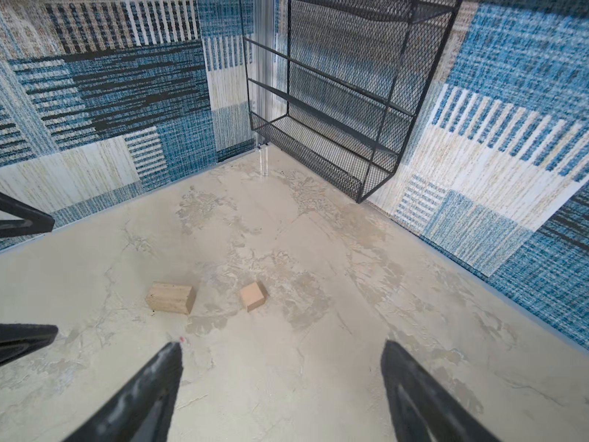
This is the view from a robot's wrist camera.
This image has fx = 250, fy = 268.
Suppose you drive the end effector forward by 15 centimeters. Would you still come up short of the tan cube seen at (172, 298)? Yes.
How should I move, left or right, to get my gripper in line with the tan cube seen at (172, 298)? left
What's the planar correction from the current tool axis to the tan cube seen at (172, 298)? 15.5 centimeters to the left; 17.1 centimeters down.
